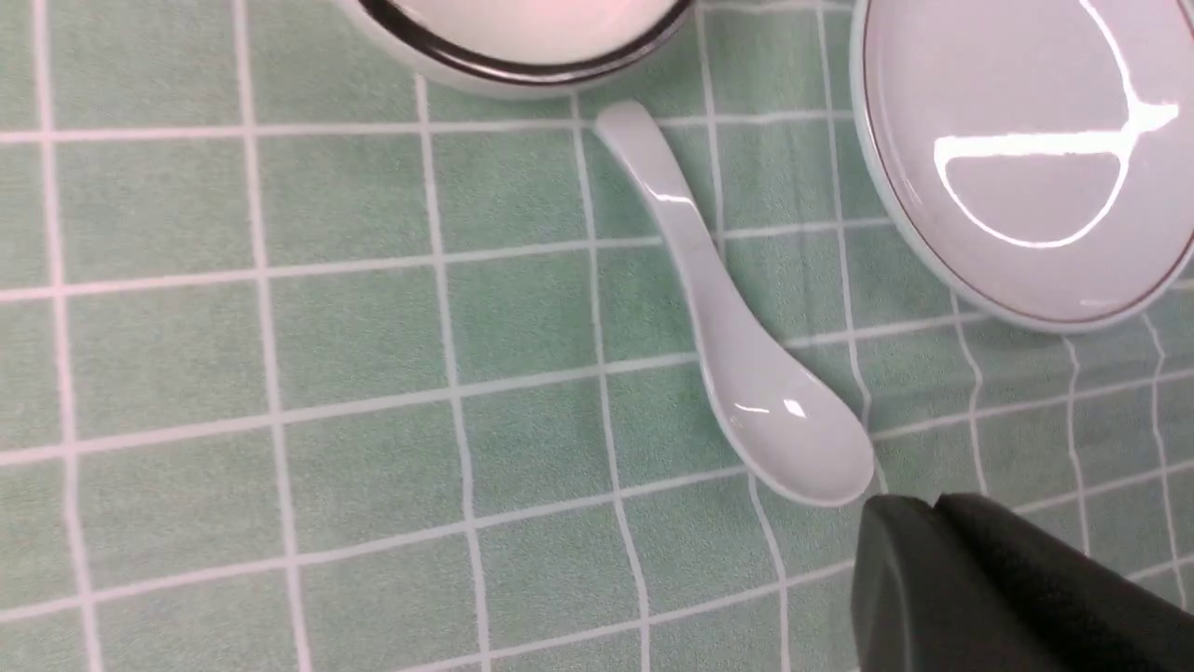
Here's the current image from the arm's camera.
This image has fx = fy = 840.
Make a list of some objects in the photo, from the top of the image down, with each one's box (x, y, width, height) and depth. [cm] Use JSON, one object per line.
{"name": "green checkered tablecloth", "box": [0, 0, 1194, 672], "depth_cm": 23.5}
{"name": "white plate", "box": [851, 0, 343, 332], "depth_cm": 32.9}
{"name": "white bowl", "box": [338, 0, 356, 99], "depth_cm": 21.3}
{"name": "white ceramic spoon", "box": [596, 102, 278, 405], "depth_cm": 27.4}

